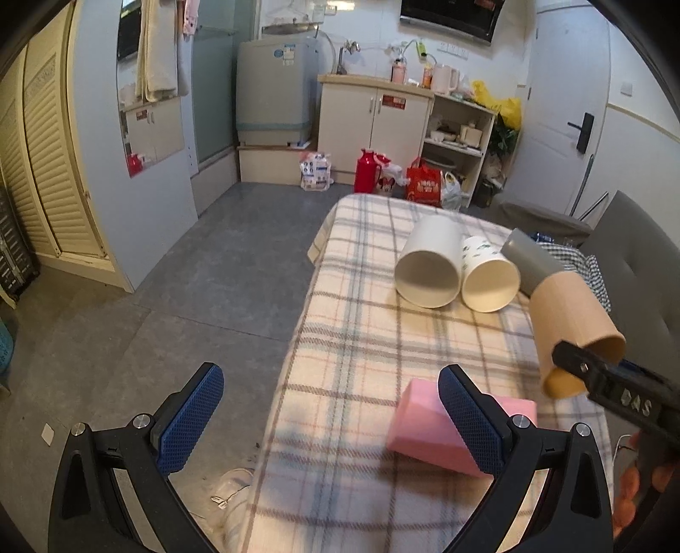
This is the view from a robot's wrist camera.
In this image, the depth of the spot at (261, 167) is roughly 1.67 metres.
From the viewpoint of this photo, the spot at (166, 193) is 1.00 metres away.
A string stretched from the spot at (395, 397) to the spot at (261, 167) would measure 1.84 metres.
